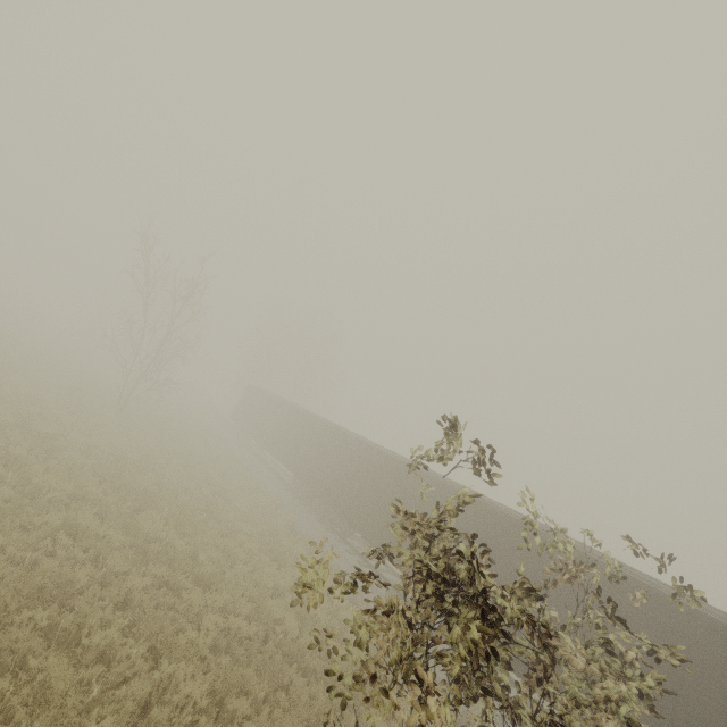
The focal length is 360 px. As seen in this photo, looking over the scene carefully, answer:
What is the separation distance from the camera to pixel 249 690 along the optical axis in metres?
6.88

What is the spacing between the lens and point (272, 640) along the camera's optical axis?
8.70m

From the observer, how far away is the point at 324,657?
852 cm

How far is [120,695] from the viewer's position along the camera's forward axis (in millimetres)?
5590

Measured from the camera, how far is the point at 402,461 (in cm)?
1617

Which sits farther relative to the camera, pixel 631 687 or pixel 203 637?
pixel 203 637

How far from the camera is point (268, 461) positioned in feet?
96.7

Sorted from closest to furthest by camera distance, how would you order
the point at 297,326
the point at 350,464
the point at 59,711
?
the point at 59,711
the point at 350,464
the point at 297,326

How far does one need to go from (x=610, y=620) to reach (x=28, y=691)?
24.9ft

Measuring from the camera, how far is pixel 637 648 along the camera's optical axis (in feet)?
15.0

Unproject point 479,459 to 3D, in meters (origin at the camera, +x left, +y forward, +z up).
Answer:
(-1.18, 3.68, -0.97)

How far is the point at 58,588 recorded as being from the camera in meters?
6.41

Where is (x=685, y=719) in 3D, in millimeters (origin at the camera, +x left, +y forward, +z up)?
(-6600, 7449, -7298)

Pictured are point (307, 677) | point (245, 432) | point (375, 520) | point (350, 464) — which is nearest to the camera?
point (307, 677)

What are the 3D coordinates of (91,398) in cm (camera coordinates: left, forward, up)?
(1636, 2186, -208)

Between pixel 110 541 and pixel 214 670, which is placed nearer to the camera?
pixel 214 670

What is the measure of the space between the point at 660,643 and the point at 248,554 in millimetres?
11357

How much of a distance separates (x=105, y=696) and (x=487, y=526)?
1052 cm

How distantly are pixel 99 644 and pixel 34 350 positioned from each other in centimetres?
2711

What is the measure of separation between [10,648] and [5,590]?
35.6 inches

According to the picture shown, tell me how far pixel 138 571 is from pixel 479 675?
28.7 feet

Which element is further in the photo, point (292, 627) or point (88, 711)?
point (292, 627)

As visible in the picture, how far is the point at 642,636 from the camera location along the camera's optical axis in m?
4.71
